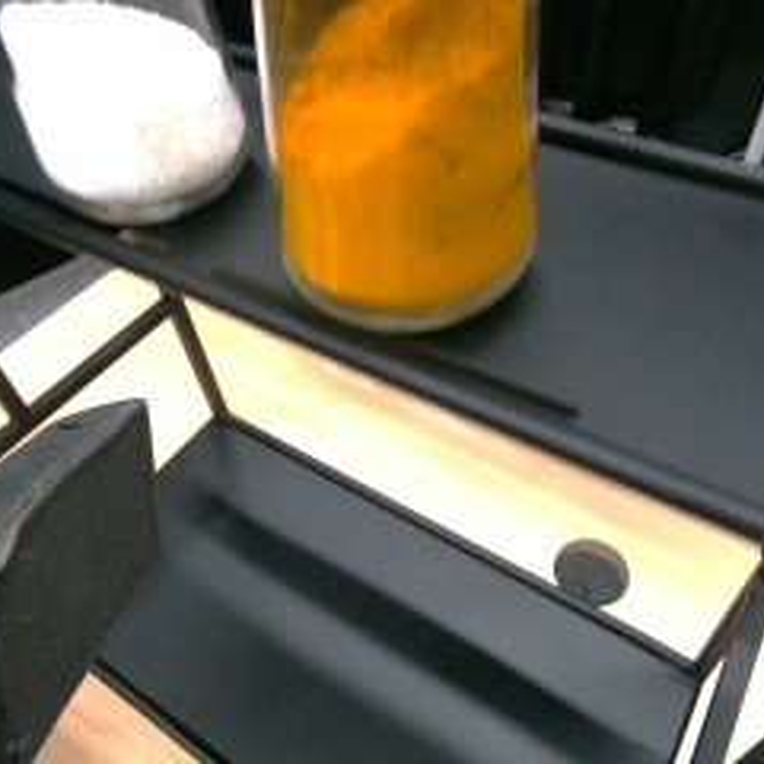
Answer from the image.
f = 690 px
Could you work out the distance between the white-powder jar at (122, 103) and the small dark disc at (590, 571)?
38 cm

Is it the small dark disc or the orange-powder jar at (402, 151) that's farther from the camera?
The small dark disc

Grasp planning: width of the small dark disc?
5 cm

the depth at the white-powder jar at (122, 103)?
18 cm

